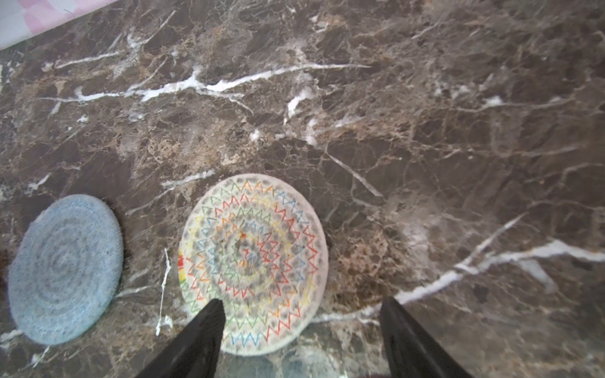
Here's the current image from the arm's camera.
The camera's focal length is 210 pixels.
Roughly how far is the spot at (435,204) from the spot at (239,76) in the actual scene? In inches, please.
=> Roughly 6.7 inches.
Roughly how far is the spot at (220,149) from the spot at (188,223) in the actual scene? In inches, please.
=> Roughly 2.2 inches.
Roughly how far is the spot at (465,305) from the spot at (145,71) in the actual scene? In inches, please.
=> Roughly 11.7 inches.
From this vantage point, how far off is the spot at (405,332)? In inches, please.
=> Roughly 2.8 inches.
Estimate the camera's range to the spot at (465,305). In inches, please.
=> Roughly 4.6 inches.
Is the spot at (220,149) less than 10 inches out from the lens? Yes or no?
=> Yes.
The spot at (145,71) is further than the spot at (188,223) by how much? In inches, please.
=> Roughly 1.8 inches.
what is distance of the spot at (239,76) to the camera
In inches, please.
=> Roughly 6.9 inches.
